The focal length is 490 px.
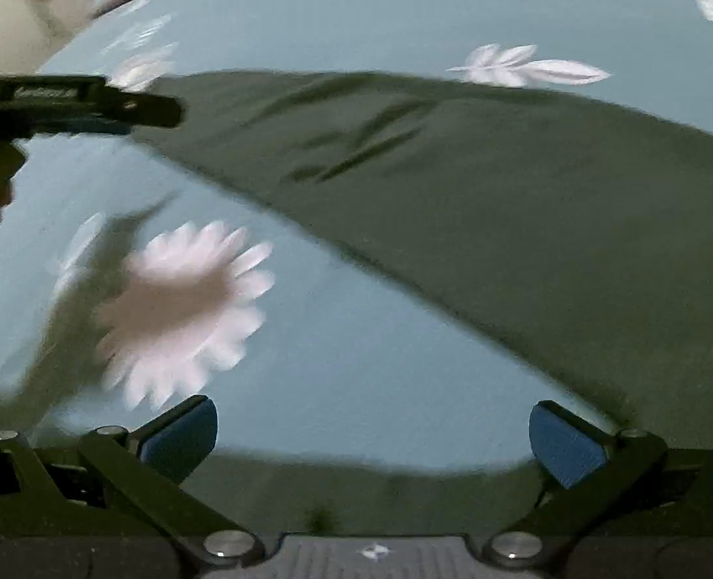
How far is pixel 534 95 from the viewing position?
0.302 m

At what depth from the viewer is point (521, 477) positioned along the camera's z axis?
177 mm

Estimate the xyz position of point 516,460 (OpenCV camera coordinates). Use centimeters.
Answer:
(6.6, 7.1, 18.7)

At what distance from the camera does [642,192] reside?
23.3 cm

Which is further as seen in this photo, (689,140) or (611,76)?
(611,76)

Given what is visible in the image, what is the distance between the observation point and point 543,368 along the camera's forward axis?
0.670ft

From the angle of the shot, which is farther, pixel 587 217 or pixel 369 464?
pixel 587 217

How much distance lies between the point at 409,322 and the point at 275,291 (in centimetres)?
8.5

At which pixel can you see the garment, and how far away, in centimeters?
(522,206), 25.5 centimeters

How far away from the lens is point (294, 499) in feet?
0.680

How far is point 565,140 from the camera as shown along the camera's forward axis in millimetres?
271

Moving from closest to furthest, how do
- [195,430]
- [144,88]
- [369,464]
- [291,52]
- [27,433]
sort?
1. [195,430]
2. [369,464]
3. [27,433]
4. [291,52]
5. [144,88]

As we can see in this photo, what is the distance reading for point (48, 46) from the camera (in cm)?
139.5

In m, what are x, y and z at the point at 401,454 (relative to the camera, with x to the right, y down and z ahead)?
(0.019, 0.072, 0.206)

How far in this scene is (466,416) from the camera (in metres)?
0.205

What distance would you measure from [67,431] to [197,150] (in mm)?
251

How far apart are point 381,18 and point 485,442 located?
43.1 centimetres

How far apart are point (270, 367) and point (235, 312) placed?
0.048 meters
